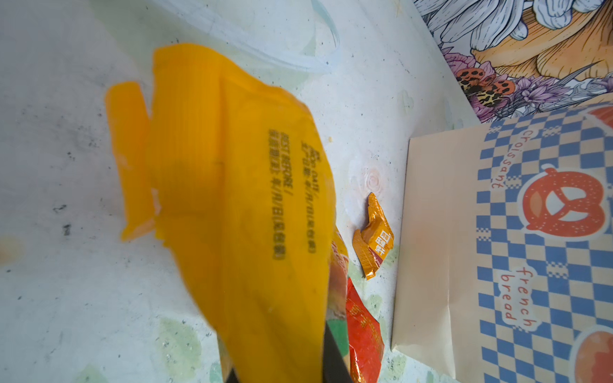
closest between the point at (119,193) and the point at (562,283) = the point at (119,193)
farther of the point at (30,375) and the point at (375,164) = the point at (375,164)
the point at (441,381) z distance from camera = 41.3cm
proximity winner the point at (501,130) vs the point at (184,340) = the point at (184,340)
